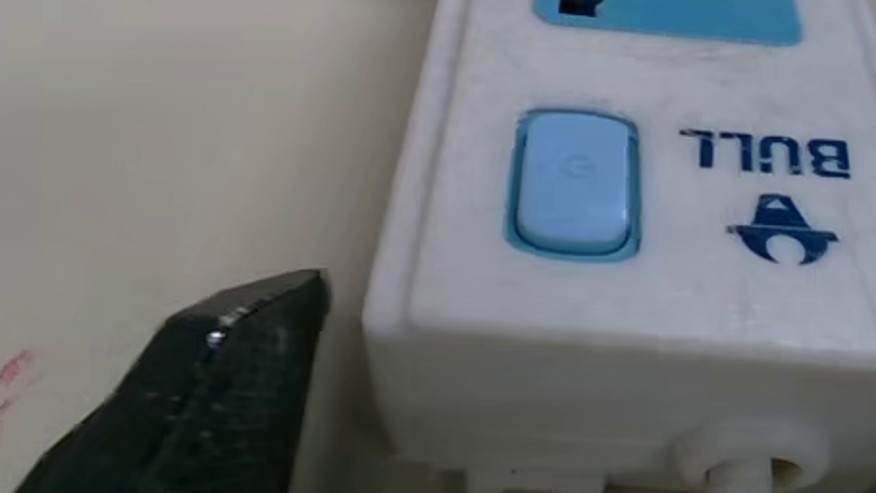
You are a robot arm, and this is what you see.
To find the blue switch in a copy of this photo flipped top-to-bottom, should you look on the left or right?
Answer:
right
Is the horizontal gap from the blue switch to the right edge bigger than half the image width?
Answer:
no
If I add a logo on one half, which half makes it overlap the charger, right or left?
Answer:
right
